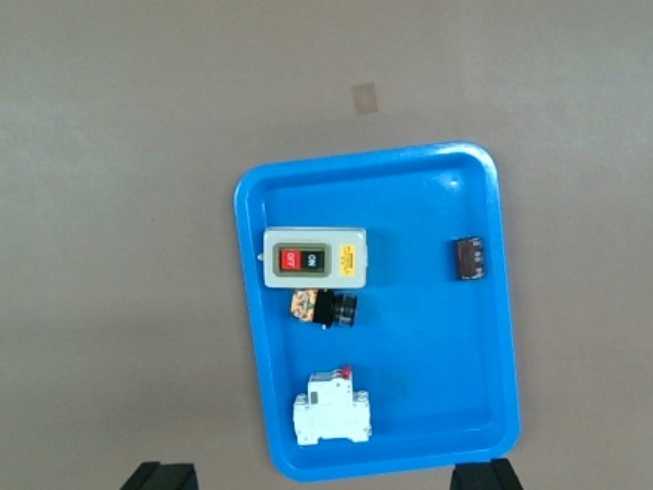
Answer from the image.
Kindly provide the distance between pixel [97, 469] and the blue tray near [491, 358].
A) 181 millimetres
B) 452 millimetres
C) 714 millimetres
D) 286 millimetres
B

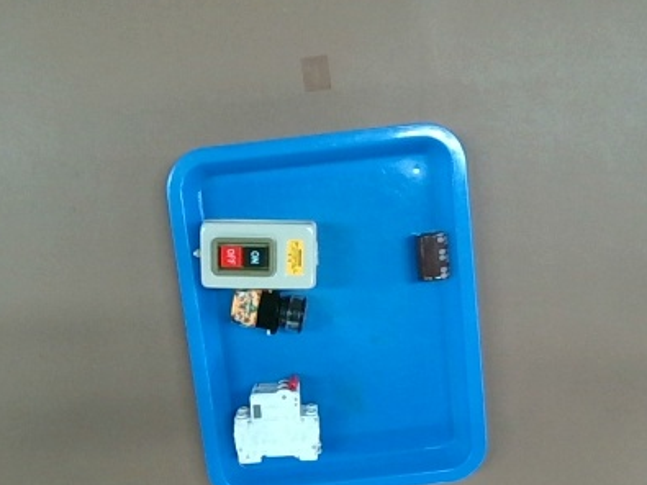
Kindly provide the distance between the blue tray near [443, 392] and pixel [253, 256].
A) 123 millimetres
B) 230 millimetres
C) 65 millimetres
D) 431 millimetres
B

